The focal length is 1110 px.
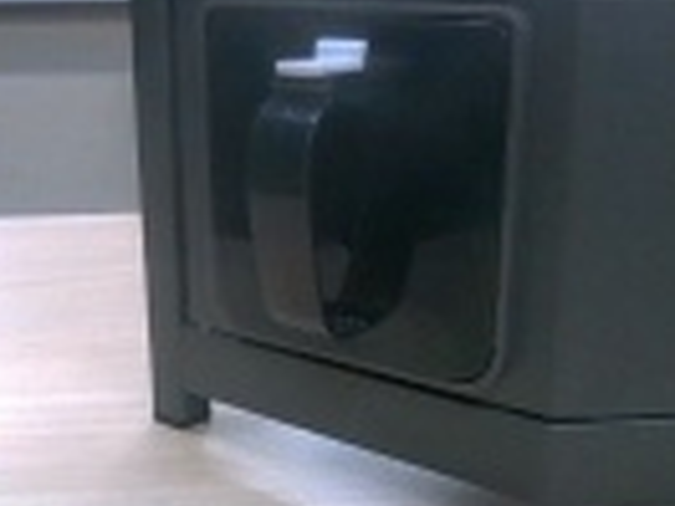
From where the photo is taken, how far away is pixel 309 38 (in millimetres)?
249

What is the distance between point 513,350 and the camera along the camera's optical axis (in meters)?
0.232

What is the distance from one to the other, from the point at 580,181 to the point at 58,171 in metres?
1.450

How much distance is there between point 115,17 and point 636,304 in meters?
1.423

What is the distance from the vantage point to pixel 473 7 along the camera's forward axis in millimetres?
224

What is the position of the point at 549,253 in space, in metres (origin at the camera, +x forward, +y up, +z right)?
(0.223, 0.000, 0.041)

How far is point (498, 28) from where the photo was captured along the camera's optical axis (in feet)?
0.726

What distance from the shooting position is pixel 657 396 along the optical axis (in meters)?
0.234

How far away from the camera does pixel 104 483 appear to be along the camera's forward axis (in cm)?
25.4

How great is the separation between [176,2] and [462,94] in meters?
0.080

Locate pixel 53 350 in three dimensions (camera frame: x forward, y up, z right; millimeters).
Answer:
(353, -31, -92)

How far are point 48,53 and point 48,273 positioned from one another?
1.176 metres

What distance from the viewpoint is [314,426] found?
267mm

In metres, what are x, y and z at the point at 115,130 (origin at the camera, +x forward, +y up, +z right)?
(1.597, 0.176, -0.323)

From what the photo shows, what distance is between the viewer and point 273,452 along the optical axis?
0.910 feet

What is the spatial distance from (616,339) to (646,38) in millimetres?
60

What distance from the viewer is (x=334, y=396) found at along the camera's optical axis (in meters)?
0.263
